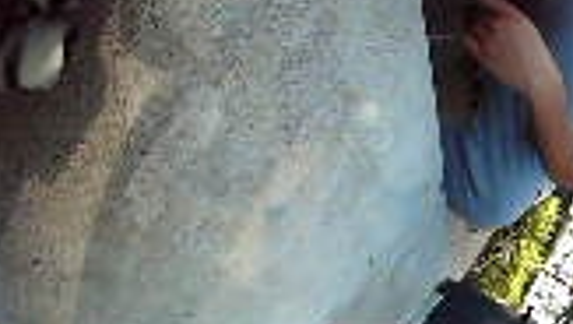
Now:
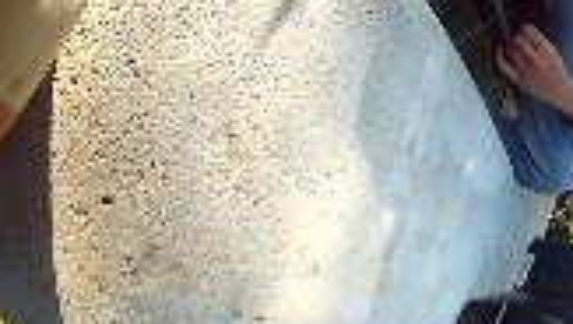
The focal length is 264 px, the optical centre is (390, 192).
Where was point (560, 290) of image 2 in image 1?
out of view
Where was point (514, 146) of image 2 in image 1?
[454, 156]
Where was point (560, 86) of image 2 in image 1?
[534, 83]
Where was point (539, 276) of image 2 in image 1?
[441, 323]
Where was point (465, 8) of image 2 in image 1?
[453, 17]
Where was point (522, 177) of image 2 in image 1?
[451, 194]
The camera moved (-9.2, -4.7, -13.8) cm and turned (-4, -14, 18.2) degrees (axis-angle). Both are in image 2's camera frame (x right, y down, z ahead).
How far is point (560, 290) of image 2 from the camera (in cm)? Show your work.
Match in image 1: out of view, so can't triangulate
Depth by eye: about 73.2 cm
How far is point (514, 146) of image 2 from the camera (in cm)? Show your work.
Match in image 1: (454, 156)
Lens distortion: too large to triangulate
Depth by eye: about 58.2 cm
